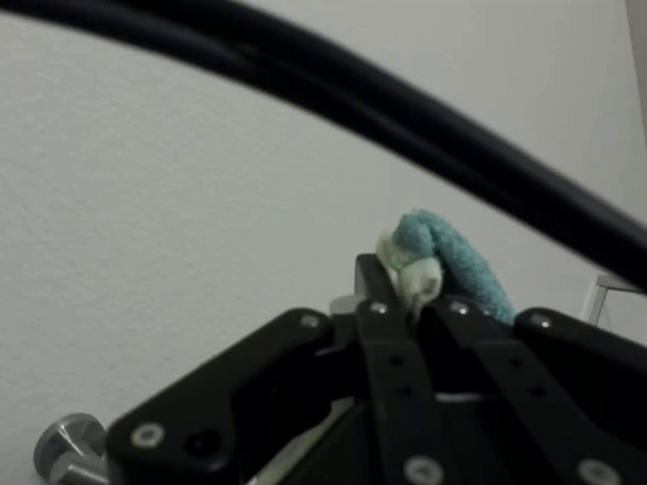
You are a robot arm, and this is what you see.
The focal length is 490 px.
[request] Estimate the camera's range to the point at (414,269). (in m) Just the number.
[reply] 0.147
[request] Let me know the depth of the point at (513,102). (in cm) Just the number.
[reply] 80.3
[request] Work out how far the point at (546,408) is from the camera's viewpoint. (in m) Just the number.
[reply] 0.088
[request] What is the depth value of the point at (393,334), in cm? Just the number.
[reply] 12.0
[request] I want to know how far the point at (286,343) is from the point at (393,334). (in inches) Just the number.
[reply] 1.0
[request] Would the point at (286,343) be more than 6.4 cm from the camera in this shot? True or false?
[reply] True
